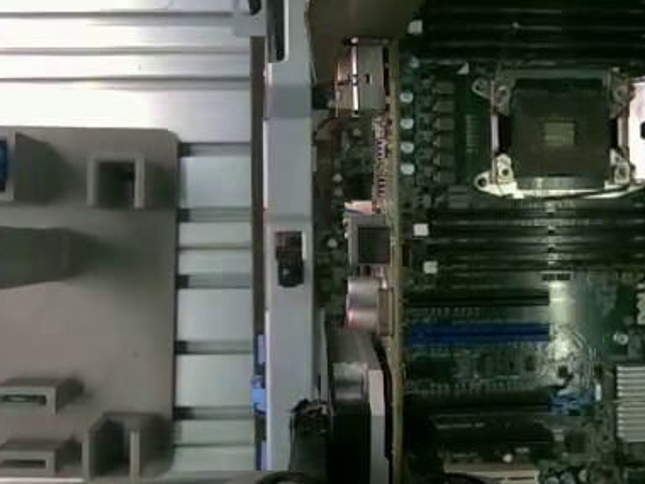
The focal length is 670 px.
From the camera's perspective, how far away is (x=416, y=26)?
371 mm

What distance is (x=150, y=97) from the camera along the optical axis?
404 millimetres

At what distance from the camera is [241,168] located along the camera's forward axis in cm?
40.5

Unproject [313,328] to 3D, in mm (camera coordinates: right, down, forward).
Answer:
(-3, 31, 243)

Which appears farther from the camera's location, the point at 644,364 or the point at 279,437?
the point at 644,364

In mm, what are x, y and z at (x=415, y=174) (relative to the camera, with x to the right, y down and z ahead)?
(54, -40, 388)

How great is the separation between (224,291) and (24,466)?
0.147 m

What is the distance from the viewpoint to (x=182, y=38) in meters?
0.405

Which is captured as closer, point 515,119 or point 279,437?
point 279,437

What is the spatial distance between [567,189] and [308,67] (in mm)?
206

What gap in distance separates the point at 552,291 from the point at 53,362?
297 millimetres

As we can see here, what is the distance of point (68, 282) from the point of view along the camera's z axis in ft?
1.305

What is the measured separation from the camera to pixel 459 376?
0.390 metres

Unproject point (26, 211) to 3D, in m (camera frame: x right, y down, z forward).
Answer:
(-0.176, -0.018, 0.396)

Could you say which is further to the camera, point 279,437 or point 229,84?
point 229,84

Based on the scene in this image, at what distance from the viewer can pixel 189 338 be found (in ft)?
1.328

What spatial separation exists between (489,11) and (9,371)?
35.3 cm

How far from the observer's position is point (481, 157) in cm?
38.9

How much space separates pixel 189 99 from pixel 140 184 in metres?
0.073

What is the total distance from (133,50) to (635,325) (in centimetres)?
34.3

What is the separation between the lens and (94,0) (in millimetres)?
404
